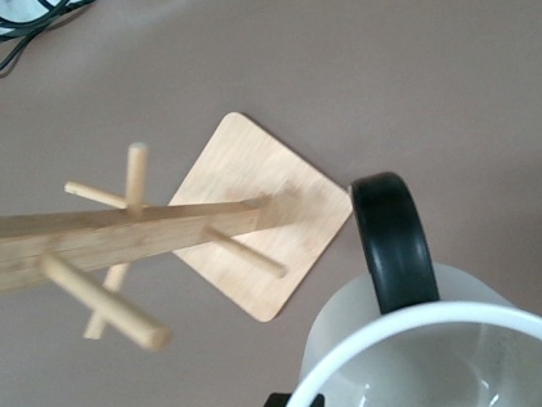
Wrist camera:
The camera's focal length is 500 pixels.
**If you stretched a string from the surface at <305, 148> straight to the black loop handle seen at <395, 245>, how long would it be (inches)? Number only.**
15.3

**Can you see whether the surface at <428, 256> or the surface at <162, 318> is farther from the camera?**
surface at <162, 318>

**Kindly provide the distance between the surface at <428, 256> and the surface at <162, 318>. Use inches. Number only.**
18.9

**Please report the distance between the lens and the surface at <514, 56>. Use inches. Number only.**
17.4

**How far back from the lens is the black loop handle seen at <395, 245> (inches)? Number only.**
4.7

